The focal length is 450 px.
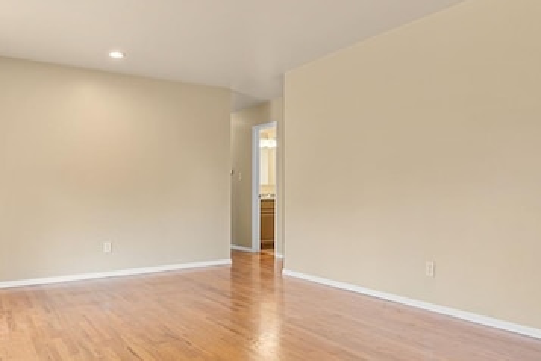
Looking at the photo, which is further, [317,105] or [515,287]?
[317,105]

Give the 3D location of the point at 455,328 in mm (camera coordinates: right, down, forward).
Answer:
(1361, 1095, 3325)

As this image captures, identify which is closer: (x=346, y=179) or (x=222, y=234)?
(x=346, y=179)

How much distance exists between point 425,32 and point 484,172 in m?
1.31

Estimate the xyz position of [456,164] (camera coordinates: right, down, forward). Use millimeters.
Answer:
(1488, -124, 3637)

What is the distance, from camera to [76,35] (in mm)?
4106

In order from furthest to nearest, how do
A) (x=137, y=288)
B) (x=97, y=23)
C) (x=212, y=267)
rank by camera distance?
(x=212, y=267), (x=137, y=288), (x=97, y=23)

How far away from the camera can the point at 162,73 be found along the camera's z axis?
5.52 metres

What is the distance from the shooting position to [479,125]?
349 cm

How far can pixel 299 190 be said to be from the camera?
5.29 meters

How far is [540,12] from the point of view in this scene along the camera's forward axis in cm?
312

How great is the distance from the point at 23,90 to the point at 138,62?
4.21 ft

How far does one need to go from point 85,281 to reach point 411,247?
11.7 feet

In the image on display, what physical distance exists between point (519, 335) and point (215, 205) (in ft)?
13.3

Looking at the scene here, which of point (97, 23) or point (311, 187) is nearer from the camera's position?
point (97, 23)

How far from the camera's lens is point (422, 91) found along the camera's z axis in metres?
3.92

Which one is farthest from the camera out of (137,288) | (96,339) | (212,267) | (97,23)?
(212,267)

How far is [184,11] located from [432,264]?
2.92 m

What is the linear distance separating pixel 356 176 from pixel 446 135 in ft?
3.42

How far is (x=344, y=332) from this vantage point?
321cm

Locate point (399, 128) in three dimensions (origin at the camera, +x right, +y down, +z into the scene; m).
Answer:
(1.17, -0.47, 4.12)

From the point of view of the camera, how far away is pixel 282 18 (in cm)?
381

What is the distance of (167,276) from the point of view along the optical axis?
5332mm
